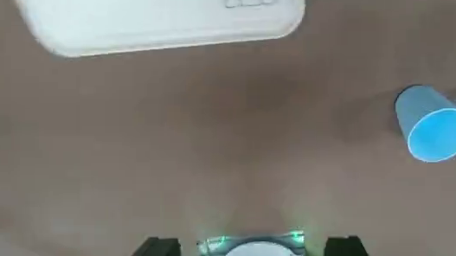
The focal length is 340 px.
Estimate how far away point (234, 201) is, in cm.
55.8
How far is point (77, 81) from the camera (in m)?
0.42
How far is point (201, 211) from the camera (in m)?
0.57
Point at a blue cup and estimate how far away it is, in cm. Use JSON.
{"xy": [434, 124], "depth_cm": 43.7}
